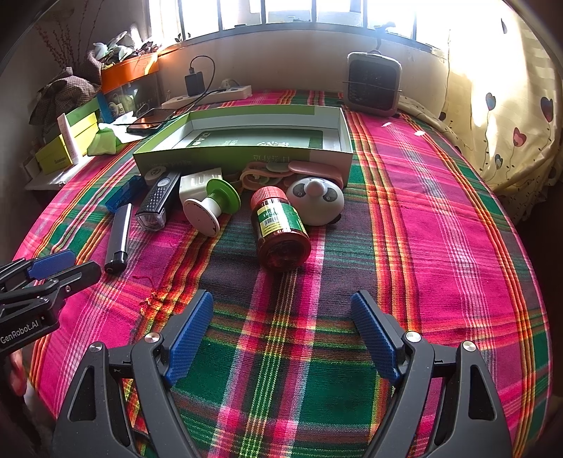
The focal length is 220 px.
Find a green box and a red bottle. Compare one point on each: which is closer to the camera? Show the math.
Green box: pixel (246, 155), depth ~ 18.7 cm
Red bottle: pixel (279, 227), depth ~ 11.8 cm
Depths: 11.8 < 18.7
Closer to the camera: red bottle
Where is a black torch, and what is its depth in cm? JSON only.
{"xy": [156, 200], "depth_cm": 15.9}
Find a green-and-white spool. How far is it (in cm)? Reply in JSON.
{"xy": [214, 208], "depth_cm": 14.9}
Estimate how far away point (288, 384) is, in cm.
9.1
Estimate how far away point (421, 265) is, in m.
0.134
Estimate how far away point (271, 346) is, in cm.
10.6
